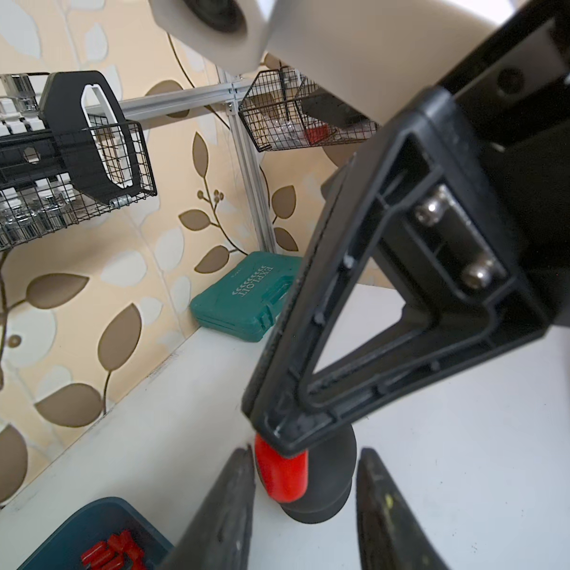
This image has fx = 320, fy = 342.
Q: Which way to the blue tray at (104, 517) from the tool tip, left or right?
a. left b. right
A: a
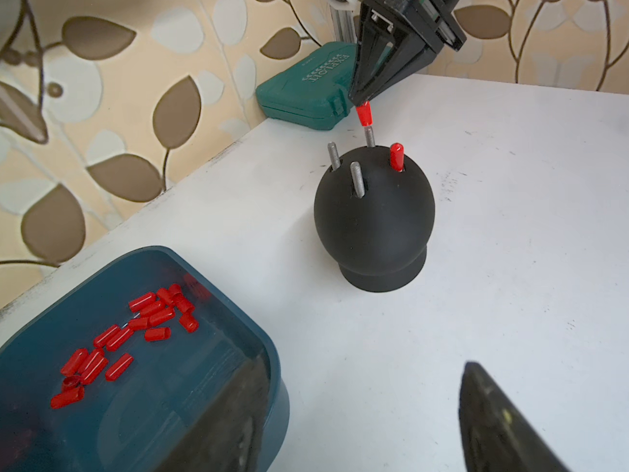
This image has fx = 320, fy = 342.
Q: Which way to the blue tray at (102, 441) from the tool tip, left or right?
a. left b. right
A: a
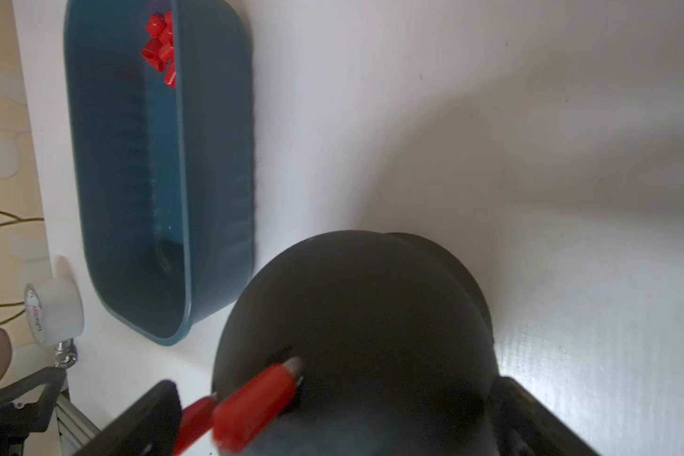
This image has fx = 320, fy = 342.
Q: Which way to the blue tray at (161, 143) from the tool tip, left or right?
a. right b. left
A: b
